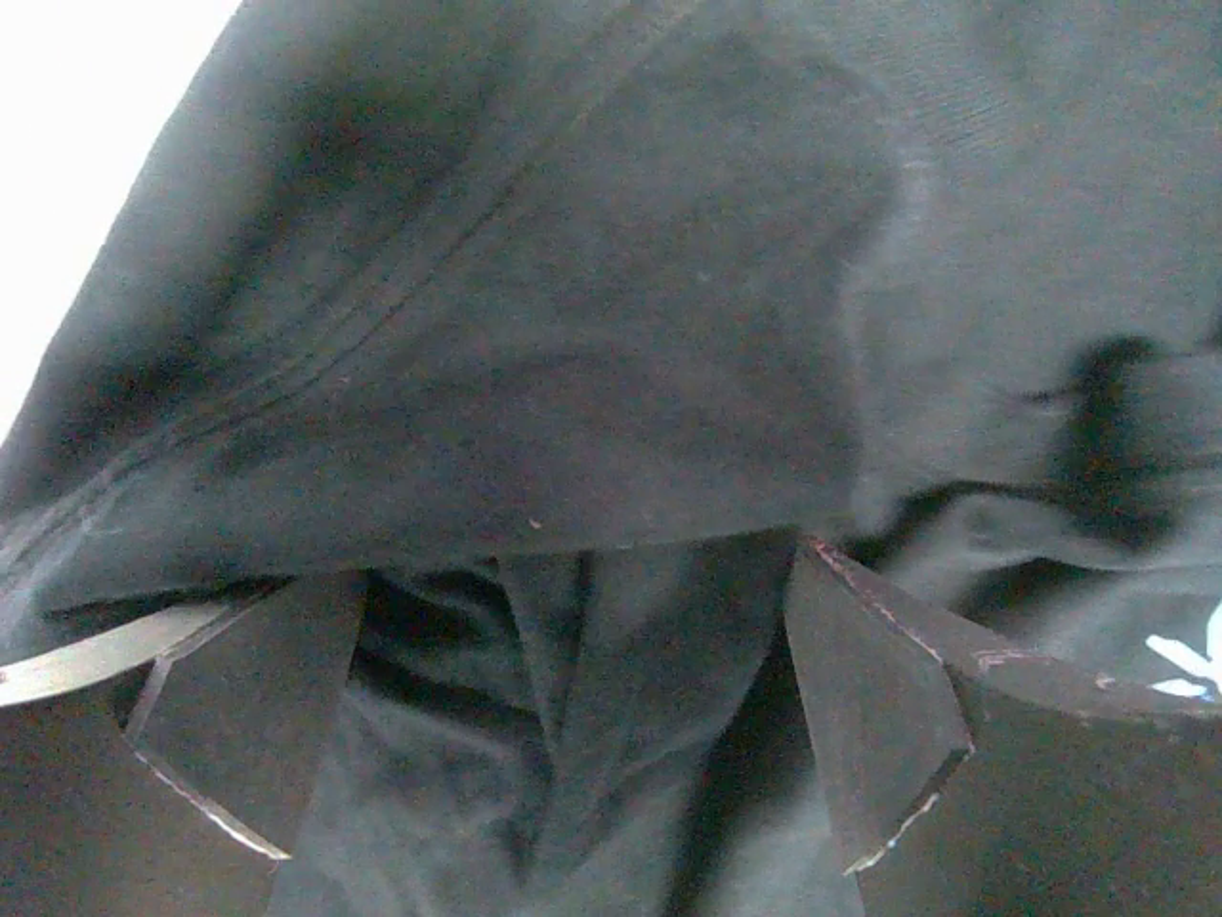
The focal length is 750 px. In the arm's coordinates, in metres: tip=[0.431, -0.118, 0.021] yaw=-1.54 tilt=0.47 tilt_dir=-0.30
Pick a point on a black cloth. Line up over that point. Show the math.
Black cloth: pixel (524, 310)
Where the gripper would land: (569, 550)
Error right in the image ≈ -0.007 m
Error up in the image ≈ 0.050 m
Image right, in the arm's axes = (cos(yaw), sin(yaw)) = (cos(-1.54), sin(-1.54)) = (0.031, -1.000)
Image up, in the arm's axes = (-sin(yaw), cos(yaw)) = (1.000, 0.031)
Move = error right × image right + error up × image up = -0.007 × (0.031, -1.000) + 0.050 × (1.000, 0.031) = (0.050, 0.009) m
Goal = tip + move = (0.431, -0.118) + (0.050, 0.009) = (0.481, -0.109) m
Distance to move = √(0.050² + 0.009²) = 0.051 m
Lined up before the move (within 0.02 m)? 0.051 ≥ 0.02, so no
